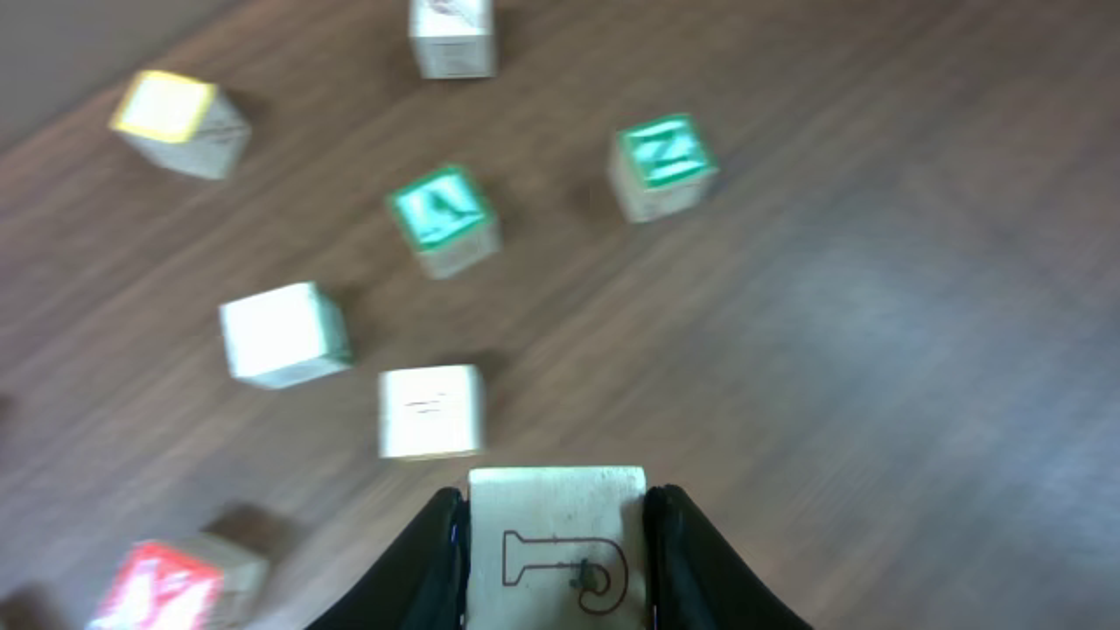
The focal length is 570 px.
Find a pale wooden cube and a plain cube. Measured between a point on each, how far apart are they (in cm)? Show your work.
Pale wooden cube: at (177, 119), depth ≈ 22.8 cm
Plain cube: at (429, 394), depth ≈ 19.8 cm
Gap in the image plane ≈ 15.3 cm
Depth gap = 22.8 − 19.8 = 3.0 cm
Total distance = √(gap in the image plane² + depth gap²) = √(15.3² + 3.0²) = 15.6 cm
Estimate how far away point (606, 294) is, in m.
0.24
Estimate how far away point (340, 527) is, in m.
0.21
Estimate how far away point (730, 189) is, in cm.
25.7
